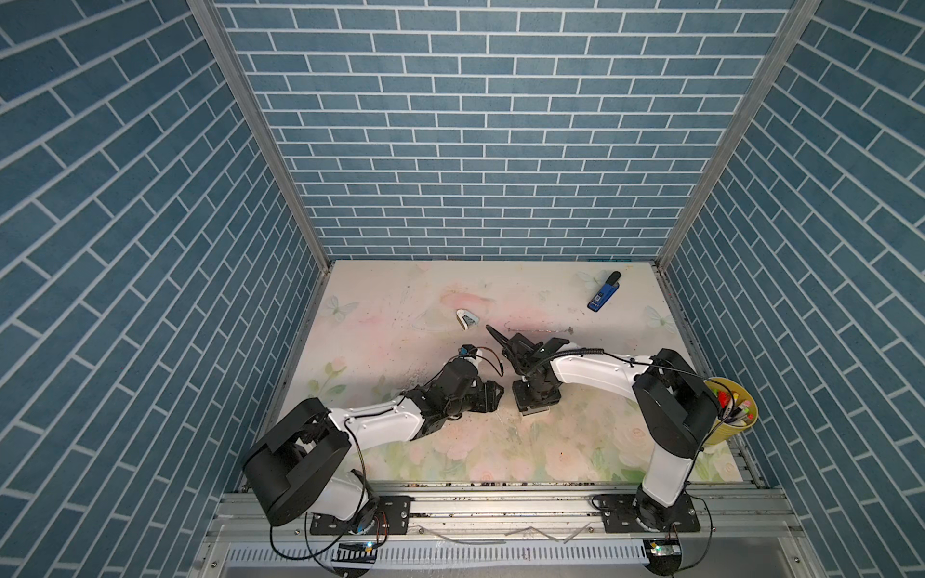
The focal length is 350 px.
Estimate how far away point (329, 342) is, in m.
1.040
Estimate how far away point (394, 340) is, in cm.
104.1
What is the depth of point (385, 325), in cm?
106.7
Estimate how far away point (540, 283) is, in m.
1.185
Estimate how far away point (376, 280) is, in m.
1.192
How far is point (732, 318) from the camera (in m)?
0.940
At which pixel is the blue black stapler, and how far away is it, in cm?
(600, 299), 110.3 cm
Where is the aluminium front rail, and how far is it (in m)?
(562, 511), 0.768 m
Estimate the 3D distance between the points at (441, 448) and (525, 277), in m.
0.613
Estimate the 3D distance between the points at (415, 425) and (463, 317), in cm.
48.9
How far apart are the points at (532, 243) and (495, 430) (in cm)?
63.3
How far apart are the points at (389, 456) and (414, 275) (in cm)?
58.8
